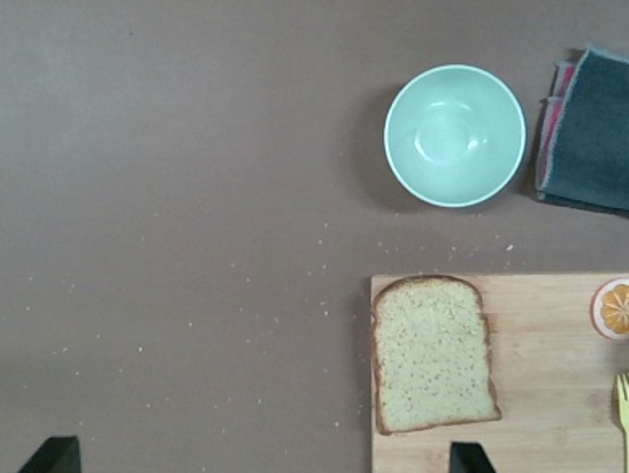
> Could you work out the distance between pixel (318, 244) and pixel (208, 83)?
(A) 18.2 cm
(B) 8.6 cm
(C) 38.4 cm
(A) 18.2 cm
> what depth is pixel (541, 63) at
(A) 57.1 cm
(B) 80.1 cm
(A) 57.1 cm
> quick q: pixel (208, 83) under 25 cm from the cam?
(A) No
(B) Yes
(A) No
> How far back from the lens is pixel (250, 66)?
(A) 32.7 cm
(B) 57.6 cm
(B) 57.6 cm
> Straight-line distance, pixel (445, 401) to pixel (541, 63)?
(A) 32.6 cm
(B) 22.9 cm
(A) 32.6 cm
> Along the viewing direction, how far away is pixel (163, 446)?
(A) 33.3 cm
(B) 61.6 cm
(B) 61.6 cm
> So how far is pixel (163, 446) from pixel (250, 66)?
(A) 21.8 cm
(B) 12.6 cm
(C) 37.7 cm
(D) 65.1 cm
(C) 37.7 cm
